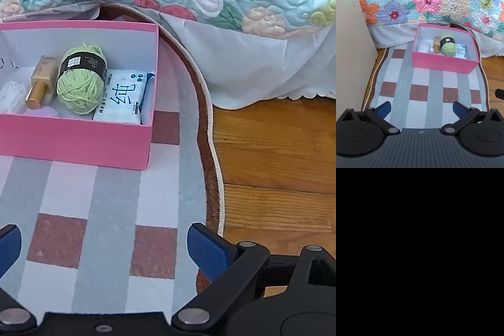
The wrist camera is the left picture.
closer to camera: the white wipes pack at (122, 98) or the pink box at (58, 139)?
The pink box.
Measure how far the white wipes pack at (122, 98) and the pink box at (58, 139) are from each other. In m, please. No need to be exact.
0.14 metres.
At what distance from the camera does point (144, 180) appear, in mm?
436 millimetres.
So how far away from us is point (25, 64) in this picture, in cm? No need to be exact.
51 centimetres.
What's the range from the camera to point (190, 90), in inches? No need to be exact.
20 inches.
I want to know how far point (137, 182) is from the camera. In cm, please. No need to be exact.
43 centimetres.
